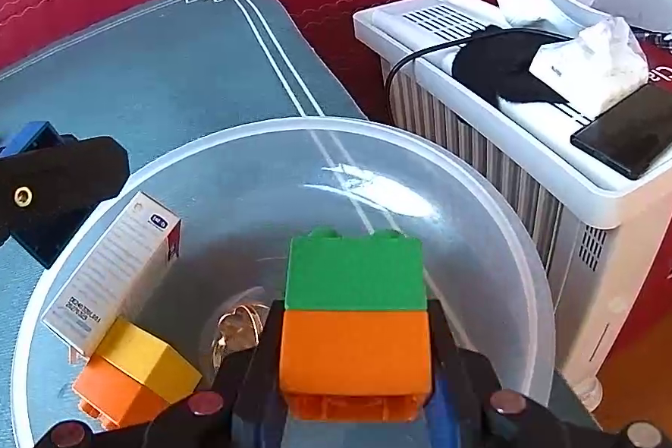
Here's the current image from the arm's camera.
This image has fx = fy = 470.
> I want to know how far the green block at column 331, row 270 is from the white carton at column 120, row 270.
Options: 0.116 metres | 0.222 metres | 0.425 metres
0.116 metres
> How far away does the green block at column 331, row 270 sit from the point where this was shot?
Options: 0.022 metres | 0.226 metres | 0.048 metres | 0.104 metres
0.104 metres
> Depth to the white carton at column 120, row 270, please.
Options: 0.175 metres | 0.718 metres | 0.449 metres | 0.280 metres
0.175 metres
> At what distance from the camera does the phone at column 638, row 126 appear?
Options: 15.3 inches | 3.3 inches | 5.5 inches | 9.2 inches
15.3 inches
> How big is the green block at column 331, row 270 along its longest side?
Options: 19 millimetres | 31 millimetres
31 millimetres
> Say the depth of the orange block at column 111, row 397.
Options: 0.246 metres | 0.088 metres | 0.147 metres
0.147 metres
